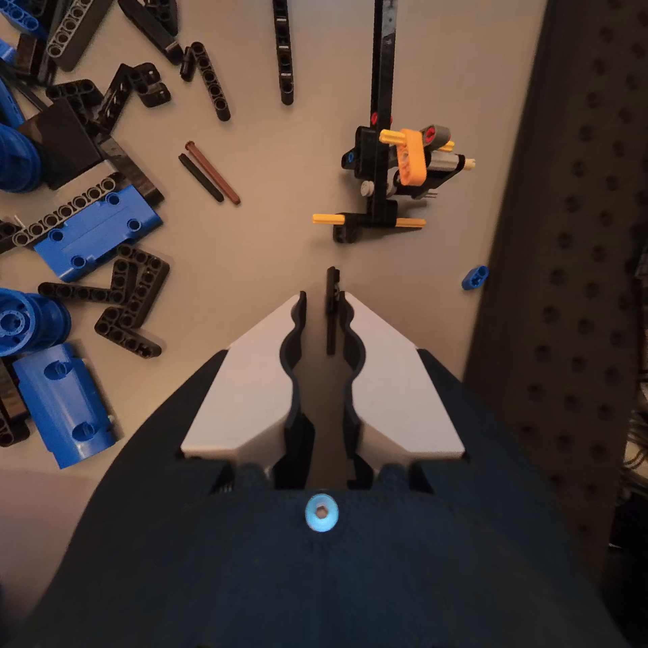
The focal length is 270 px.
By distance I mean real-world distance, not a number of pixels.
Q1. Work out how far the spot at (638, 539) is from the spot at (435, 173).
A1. 40.8 cm

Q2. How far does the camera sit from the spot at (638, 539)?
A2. 26.9 cm

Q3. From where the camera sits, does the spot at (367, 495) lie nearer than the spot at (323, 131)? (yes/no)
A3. yes

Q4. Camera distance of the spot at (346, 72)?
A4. 16.4 cm

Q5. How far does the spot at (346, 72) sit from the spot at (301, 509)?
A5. 21.9 cm

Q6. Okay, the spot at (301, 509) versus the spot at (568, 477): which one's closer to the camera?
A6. the spot at (301, 509)

